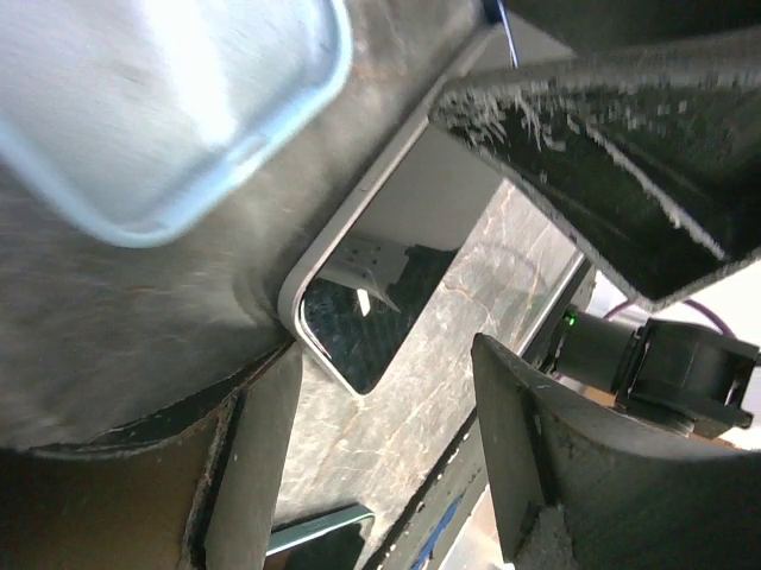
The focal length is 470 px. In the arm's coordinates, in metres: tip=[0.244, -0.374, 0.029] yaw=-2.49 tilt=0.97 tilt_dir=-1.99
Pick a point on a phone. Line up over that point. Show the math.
Phone: at (328, 543)
Spot straight below the gripper: (338, 326)
Offset right in the image ≈ -0.014 m
Offset up in the image ≈ -0.100 m
Image right, in the arm's axes = (cos(yaw), sin(yaw)) = (cos(-2.49), sin(-2.49)) = (-0.795, -0.606)
Image up, in the arm's axes = (-sin(yaw), cos(yaw)) = (0.606, -0.795)
Move = offset right * image right + offset up * image up = -0.014 * (-0.795, -0.606) + (-0.100) * (0.606, -0.795) = (-0.049, 0.088) m
New position = tip + move = (0.244, -0.374) + (-0.049, 0.088) = (0.195, -0.286) m
Distance to move = sqrt((-0.049)^2 + 0.088^2) = 0.101 m
Lined up before the move (within 0.02 m)? 0.101 >= 0.02, so no
